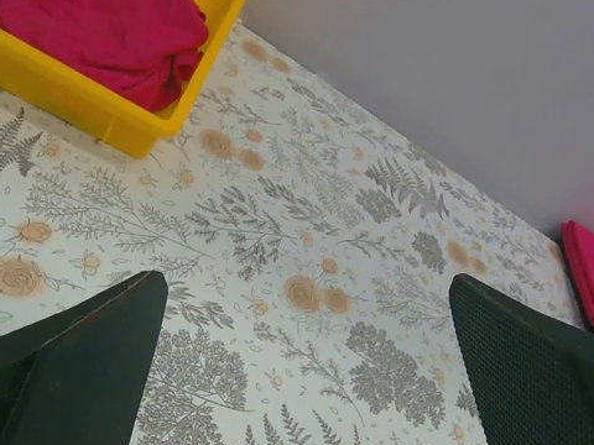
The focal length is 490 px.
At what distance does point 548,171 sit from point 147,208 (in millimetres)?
658

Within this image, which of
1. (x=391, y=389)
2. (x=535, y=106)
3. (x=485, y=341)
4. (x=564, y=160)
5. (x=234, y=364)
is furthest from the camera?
(x=564, y=160)

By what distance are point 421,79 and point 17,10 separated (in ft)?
1.70

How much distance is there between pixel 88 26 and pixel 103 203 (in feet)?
0.64

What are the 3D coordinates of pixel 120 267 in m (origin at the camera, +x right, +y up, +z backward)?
(-0.137, -0.035, -0.379)

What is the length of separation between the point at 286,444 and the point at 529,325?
32.0 centimetres

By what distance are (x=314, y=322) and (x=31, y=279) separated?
0.784 ft

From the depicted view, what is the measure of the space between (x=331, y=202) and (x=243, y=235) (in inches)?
5.53

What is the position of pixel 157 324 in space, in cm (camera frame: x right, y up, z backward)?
(-4.2, -3.1, -14.8)

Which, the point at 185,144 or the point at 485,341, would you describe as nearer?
the point at 485,341

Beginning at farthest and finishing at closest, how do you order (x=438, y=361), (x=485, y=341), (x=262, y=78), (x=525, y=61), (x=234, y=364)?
(x=525, y=61)
(x=262, y=78)
(x=438, y=361)
(x=234, y=364)
(x=485, y=341)

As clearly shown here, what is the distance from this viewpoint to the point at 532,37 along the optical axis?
64.6cm

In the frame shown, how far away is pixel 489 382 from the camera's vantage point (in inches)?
4.55

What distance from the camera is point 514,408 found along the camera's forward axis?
0.334ft

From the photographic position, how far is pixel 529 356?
9.5 centimetres

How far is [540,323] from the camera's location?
3.96 inches

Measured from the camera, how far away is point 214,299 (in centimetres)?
41.0

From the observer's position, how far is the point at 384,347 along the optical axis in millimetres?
485

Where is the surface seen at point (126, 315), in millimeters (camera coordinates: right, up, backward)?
(-43, -23, -122)

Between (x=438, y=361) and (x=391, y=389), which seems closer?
(x=391, y=389)

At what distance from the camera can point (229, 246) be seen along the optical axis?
1.472ft

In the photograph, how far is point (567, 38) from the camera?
25.20 inches

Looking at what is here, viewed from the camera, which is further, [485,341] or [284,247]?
[284,247]
